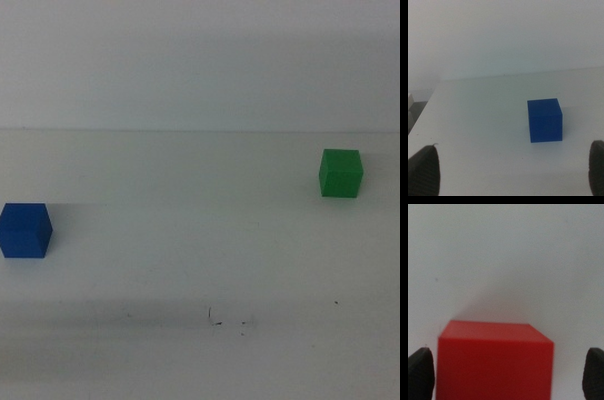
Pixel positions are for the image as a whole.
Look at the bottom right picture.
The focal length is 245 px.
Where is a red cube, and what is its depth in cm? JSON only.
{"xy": [496, 364], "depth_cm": 11.1}
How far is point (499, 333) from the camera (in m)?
0.126
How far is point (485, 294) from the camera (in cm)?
15.6
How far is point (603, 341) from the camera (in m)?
0.164
